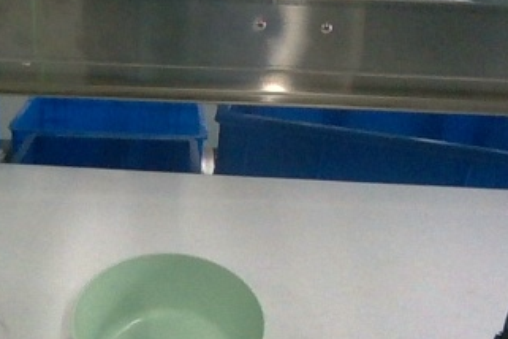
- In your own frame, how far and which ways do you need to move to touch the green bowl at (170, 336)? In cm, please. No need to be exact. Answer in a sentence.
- The TCP reaches the green bowl at (170, 336) after a tool-frame translation of 2 centimetres to the left, 25 centimetres down and 24 centimetres forward.
